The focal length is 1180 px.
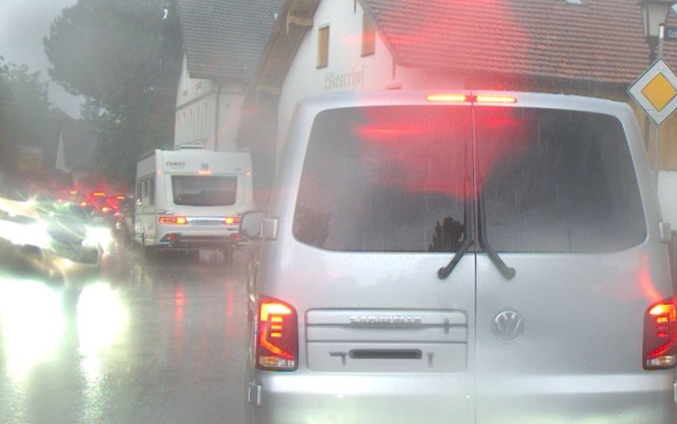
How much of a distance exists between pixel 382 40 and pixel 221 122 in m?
23.4

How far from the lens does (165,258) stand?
90.6ft

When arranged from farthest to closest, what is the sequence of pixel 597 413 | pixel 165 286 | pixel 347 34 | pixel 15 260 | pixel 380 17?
1. pixel 347 34
2. pixel 380 17
3. pixel 165 286
4. pixel 15 260
5. pixel 597 413

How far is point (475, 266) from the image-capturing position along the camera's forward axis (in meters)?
4.67

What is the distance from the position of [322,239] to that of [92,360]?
22.7 ft

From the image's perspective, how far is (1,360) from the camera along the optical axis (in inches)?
453

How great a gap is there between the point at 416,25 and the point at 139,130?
51.0 m

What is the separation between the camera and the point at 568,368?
15.3 feet

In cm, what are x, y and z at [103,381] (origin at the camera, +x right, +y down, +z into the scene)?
(-200, 138, 1025)

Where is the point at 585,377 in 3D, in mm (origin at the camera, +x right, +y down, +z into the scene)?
(989, 634, 4669)

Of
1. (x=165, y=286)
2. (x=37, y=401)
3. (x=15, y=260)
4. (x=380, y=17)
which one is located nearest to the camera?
(x=37, y=401)

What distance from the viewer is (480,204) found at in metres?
4.70

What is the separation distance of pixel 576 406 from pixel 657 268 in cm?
64

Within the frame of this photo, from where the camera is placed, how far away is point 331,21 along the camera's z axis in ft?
124

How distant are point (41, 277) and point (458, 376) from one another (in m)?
20.1

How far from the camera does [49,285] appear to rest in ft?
77.9

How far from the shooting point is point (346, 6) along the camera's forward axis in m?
36.6

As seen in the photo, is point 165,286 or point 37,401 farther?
point 165,286

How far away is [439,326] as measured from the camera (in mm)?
4681

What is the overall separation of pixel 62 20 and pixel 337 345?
75.2m

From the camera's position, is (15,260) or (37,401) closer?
(37,401)

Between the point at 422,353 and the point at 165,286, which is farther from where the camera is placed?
the point at 165,286

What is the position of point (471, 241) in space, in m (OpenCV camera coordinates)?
(0.53, 0.11, 4.67)
